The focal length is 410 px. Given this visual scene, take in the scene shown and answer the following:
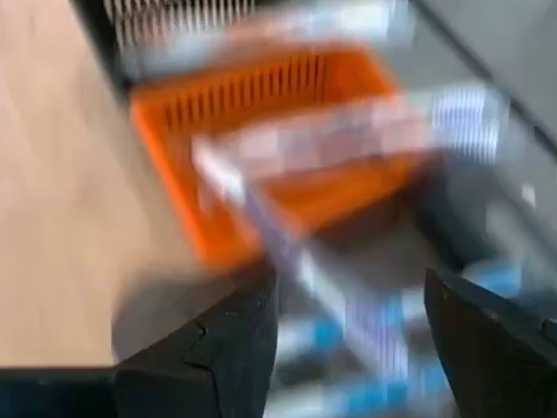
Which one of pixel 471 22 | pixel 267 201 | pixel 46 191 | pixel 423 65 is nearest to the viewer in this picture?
pixel 267 201

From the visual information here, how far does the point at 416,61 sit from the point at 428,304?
1.607 m

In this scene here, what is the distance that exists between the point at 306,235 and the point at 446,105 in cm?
10.6

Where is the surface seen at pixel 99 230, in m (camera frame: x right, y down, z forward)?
(-0.110, 0.013, 0.261)

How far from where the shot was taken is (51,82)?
30.6 centimetres

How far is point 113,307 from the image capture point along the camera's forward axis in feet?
0.789

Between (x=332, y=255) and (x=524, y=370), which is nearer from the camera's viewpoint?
(x=524, y=370)

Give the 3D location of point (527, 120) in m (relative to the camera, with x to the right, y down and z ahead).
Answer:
(0.917, -0.327, 1.430)

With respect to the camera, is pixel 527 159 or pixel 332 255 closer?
pixel 332 255

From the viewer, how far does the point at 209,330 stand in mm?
70

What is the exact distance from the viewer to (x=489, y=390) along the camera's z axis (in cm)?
7.2

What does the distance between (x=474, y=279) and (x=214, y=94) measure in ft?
0.602

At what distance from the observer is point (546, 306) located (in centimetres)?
18.9

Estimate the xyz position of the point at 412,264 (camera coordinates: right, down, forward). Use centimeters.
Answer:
(8.8, 3.6, 26.0)

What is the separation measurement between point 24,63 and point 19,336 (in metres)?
0.198

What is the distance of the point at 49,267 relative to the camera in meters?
0.249

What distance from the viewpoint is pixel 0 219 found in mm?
260

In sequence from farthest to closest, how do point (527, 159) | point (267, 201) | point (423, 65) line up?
point (423, 65)
point (527, 159)
point (267, 201)

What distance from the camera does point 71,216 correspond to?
263mm

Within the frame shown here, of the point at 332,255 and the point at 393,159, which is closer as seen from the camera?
the point at 393,159

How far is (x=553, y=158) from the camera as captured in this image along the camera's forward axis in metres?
1.361

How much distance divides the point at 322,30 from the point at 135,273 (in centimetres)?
18.6
